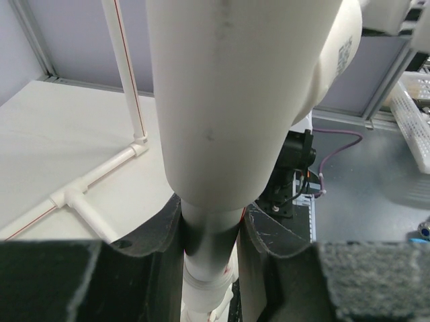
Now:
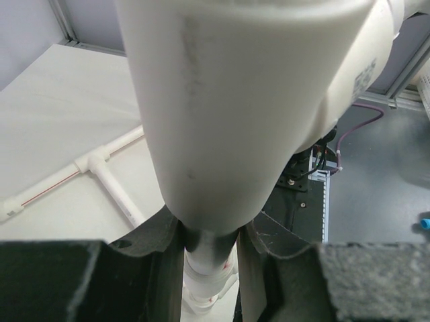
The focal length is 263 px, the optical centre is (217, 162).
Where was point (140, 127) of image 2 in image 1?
[119, 159]
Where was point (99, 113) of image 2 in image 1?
[76, 147]
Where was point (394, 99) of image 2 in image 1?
[370, 121]
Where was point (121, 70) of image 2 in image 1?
[100, 104]
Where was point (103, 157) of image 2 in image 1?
[80, 190]
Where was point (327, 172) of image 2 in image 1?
[311, 196]
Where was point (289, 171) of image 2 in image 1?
[273, 197]
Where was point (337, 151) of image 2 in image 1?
[320, 174]
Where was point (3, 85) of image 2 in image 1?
out of view
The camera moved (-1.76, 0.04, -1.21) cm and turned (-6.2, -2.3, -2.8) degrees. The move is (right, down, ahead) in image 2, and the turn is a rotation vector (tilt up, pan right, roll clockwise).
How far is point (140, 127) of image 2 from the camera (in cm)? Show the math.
Match in image 1: (119, 159)
Lens distortion: small
Corrected for the turn = (119, 159) rotated by (6.2, 2.3, 2.8) degrees = (131, 126)
Shift in x = 131 − 140 = -9 px, too small to triangulate
Depth by eye ≈ 62.0 cm
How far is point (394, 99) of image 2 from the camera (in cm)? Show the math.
Match in image 1: (370, 121)
Lens distortion: small
Corrected for the turn = (370, 121) rotated by (6.2, 2.3, 2.8) degrees = (391, 98)
Shift in x = 391 − 394 = -3 px, too small to triangulate
Depth by eye ≈ 73.8 cm
